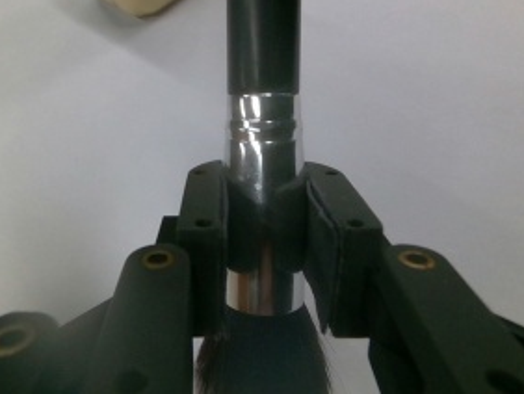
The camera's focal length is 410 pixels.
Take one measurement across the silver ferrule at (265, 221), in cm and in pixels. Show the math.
Actual span ≈ 4.6 cm
Edge pixels: (265, 93), (265, 315)
Span in pixels = 315 - 93 = 222 px
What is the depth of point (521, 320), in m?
0.146
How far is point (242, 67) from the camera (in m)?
0.073
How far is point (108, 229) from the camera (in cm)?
20.3
